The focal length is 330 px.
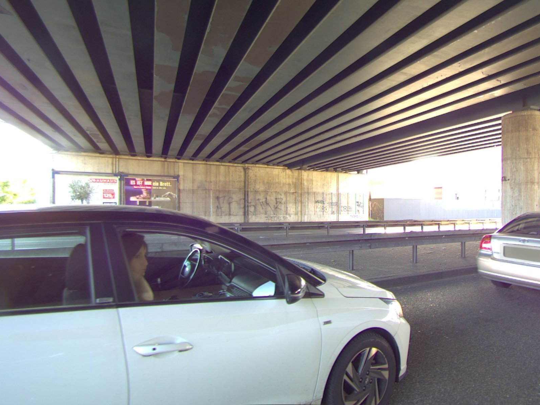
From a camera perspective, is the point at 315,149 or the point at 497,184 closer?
the point at 497,184

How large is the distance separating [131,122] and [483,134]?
18.4 m

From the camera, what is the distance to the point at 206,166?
85.9ft

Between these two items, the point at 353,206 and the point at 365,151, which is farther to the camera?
the point at 353,206

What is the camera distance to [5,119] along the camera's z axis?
15.5 m

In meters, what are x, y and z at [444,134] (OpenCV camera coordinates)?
(9.67, -3.61, 17.96)

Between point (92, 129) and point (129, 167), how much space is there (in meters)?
6.53

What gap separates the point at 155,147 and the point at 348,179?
60.6 ft

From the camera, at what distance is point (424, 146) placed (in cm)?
2196

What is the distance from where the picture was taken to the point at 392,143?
67.3 feet

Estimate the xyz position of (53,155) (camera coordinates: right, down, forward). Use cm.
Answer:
(-1357, -285, 2158)

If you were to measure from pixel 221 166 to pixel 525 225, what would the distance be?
2307cm

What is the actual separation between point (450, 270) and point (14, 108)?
16388 mm

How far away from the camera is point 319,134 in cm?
1808

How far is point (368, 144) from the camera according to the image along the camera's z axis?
2122 centimetres

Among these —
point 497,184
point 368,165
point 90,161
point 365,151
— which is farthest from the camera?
point 368,165

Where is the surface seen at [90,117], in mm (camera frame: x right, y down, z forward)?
(-9098, -4141, 17420)

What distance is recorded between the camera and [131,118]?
15147mm

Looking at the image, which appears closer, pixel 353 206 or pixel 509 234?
pixel 509 234

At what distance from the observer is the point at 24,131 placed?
17873mm

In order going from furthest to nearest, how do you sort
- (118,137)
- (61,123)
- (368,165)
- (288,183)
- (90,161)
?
(368,165), (288,183), (90,161), (118,137), (61,123)

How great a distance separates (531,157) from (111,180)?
23194 mm

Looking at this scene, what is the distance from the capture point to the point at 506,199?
12.0 metres
